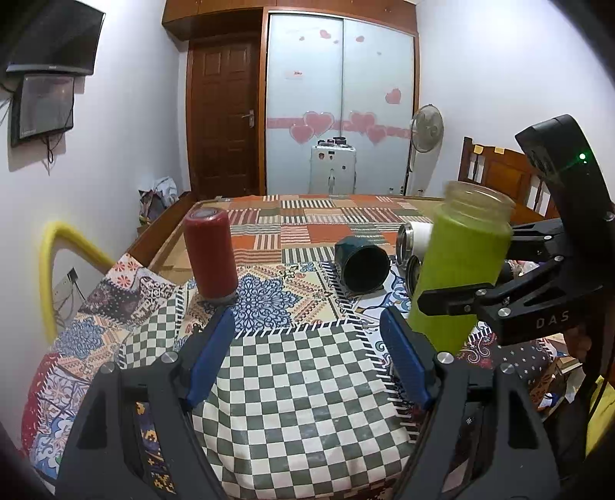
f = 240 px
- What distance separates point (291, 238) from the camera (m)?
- 0.890 m
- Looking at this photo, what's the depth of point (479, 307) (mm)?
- 98 mm
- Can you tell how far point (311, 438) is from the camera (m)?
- 0.149 m
